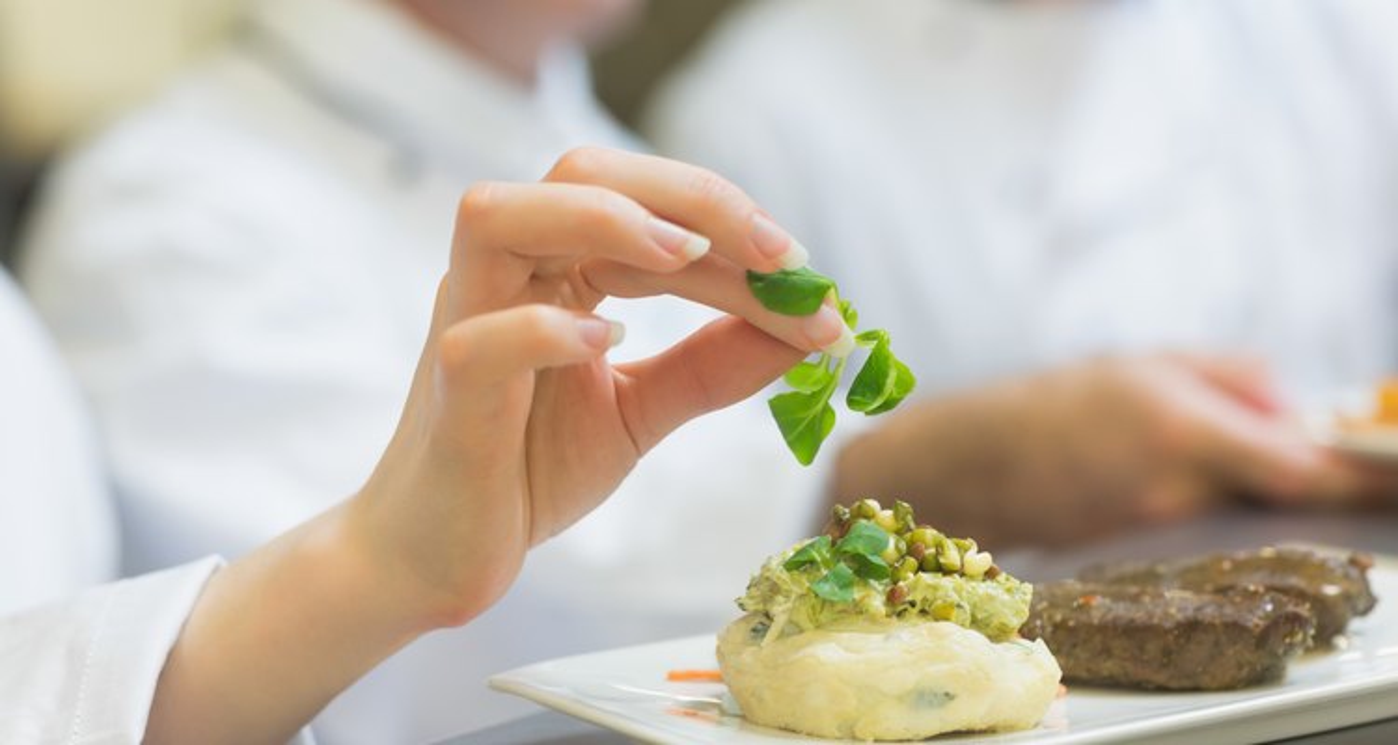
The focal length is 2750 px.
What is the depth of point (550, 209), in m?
0.669
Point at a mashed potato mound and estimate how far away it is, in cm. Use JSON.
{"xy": [886, 680], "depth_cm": 65.3}
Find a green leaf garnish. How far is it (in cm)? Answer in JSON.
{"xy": [824, 369], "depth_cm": 70.2}
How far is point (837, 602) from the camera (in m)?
0.673
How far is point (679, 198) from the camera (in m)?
0.680
